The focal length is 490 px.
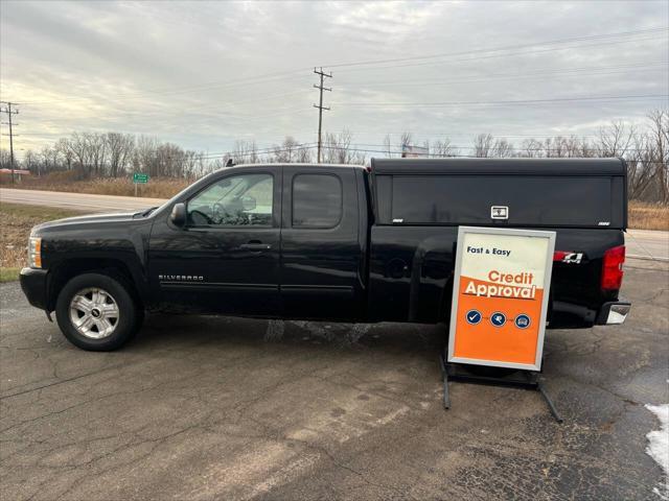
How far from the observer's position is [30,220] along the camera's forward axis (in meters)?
21.7

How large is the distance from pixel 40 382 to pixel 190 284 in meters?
1.49

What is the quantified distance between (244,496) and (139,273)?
9.06 ft

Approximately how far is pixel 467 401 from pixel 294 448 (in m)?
1.59

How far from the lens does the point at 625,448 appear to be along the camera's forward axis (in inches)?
133

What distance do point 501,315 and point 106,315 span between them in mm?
3787

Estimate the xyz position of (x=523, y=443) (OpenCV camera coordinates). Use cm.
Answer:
(130, 133, 341)

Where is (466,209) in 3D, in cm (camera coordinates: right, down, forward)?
(117, -37, 439)

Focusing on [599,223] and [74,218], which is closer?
[599,223]

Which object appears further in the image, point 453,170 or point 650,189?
point 650,189

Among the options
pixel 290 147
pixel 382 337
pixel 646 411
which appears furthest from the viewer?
pixel 290 147

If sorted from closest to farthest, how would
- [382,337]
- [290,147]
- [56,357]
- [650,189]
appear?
1. [56,357]
2. [382,337]
3. [650,189]
4. [290,147]

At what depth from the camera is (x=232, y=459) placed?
308cm

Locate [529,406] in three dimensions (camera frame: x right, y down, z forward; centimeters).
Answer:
(158, 127, 401)

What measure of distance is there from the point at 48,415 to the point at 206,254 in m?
1.83

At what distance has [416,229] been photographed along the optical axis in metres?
4.46

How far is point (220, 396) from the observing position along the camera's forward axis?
4.01m

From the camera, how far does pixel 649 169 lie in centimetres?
4669

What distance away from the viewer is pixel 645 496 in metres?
2.82

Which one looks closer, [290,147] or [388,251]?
[388,251]

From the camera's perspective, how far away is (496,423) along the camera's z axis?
3699 millimetres

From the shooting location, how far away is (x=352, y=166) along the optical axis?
4848mm

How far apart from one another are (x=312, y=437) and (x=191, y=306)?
2.06 metres
